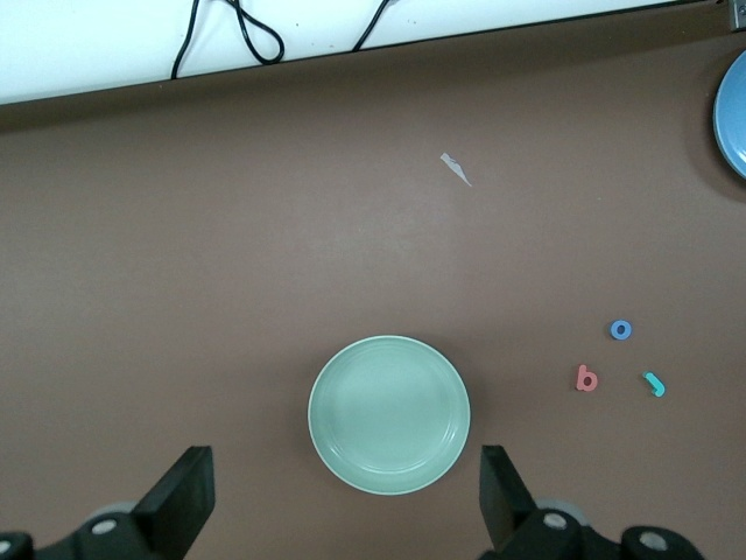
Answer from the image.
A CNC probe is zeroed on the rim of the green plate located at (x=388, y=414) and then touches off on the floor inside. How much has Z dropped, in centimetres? 2
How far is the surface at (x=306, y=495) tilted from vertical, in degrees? 90
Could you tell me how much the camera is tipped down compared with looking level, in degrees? 88
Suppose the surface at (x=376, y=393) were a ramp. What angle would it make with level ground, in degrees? 1
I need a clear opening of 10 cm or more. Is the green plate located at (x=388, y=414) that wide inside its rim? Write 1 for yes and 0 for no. 1
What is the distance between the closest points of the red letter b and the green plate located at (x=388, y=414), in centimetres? 14
